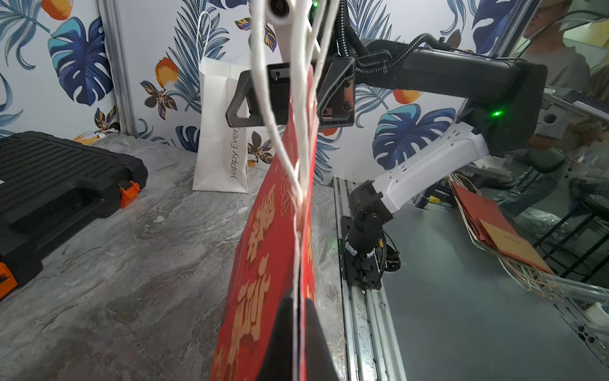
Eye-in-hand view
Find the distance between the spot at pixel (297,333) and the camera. Close to 73mm.
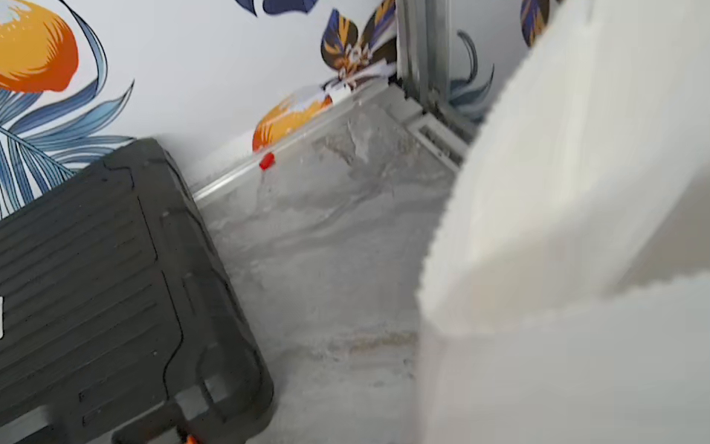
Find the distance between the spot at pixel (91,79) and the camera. Close to 443mm.
